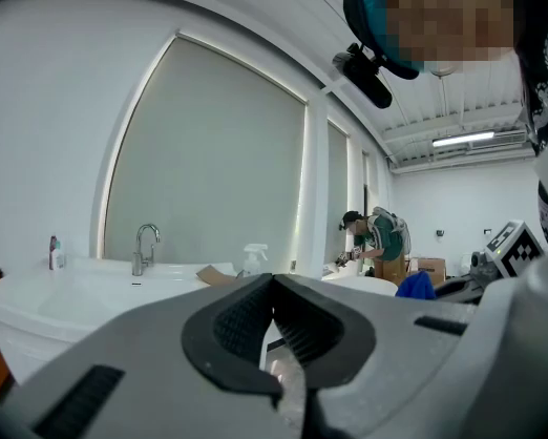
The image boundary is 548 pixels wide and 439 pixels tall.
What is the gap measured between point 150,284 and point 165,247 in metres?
0.346

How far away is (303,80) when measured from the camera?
144.7 cm

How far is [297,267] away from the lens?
164.3 centimetres

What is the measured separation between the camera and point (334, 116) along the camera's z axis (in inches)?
75.61

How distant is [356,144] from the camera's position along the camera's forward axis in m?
2.273

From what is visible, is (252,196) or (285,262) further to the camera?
(285,262)

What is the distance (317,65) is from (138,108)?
75.44 inches

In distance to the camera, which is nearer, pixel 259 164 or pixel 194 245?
pixel 194 245

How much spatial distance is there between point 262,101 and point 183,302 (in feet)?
5.558

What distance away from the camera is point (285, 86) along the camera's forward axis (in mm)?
1411

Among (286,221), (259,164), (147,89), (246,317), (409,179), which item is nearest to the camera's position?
(246,317)

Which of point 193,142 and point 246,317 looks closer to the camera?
point 246,317

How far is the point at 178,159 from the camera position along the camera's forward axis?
2.998ft

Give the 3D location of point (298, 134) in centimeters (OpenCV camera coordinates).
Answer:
(28.2, -95.2, 162.2)

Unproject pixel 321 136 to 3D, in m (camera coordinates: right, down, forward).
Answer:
(0.562, -0.964, 1.645)

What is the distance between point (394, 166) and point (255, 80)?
3.762 m

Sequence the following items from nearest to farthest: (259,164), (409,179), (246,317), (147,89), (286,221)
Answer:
(246,317) < (147,89) < (259,164) < (286,221) < (409,179)

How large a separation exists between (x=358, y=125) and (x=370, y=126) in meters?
0.204

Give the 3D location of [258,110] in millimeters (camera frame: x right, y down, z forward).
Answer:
(-144, -1006, 1264)

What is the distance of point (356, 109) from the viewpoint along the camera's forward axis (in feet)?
6.120

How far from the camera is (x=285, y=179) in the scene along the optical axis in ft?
4.951

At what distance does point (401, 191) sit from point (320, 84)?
126.16 inches

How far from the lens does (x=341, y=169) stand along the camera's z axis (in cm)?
217.5
